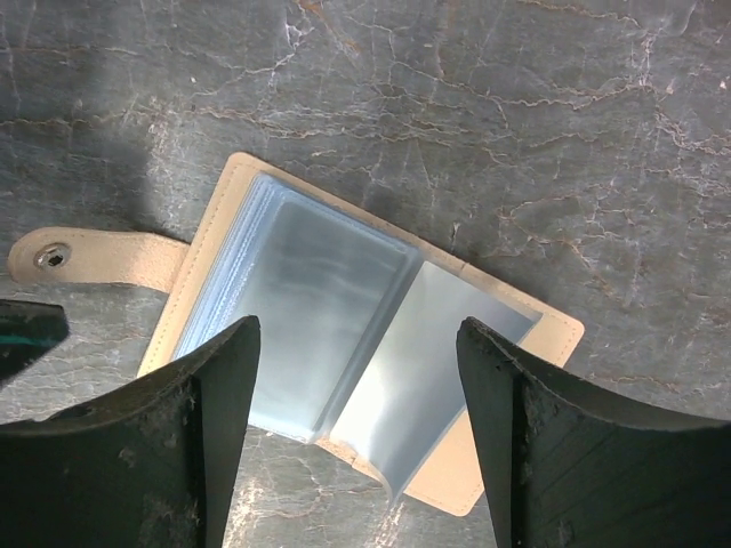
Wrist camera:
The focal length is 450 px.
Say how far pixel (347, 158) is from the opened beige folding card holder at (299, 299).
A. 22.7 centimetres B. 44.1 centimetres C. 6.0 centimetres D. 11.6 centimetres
C. 6.0 centimetres

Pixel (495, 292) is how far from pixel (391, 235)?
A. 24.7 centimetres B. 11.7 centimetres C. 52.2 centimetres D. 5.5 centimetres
D. 5.5 centimetres

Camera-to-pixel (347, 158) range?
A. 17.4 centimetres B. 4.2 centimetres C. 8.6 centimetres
A. 17.4 centimetres

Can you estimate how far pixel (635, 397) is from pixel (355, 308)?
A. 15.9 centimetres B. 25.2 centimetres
A. 15.9 centimetres

